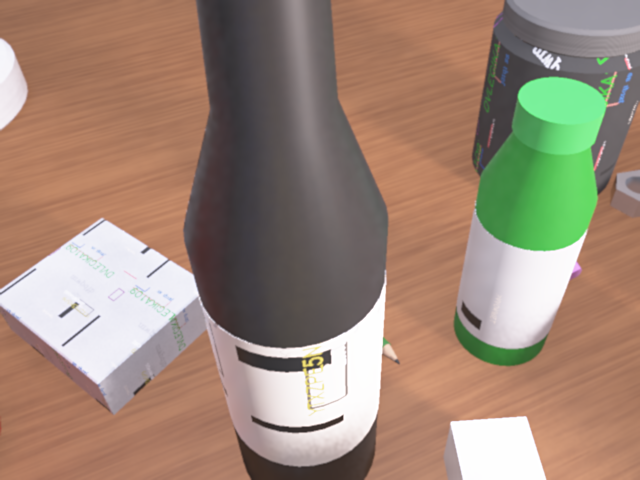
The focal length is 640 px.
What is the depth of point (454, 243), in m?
0.367
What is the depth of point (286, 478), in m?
0.244
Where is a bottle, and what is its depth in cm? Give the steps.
Pixel: (529, 222)
Edge pixels: (476, 202), (582, 240)
Size in pixels = sqrt((582 - 476)**2 + (240 - 202)**2) = 113 px
True size ~ 4.4 cm
Depth = focal length * true size / size in pixels = 640 * 4.4 / 113 = 24.9 cm
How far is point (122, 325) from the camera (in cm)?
29.9
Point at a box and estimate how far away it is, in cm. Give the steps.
Pixel: (105, 312)
Edge pixels: (48, 360), (161, 255)
Size in pixels = sqrt((161 - 48)**2 + (360 - 255)**2) = 154 px
True size ~ 7.4 cm
Depth = focal length * true size / size in pixels = 640 * 7.4 / 154 = 30.8 cm
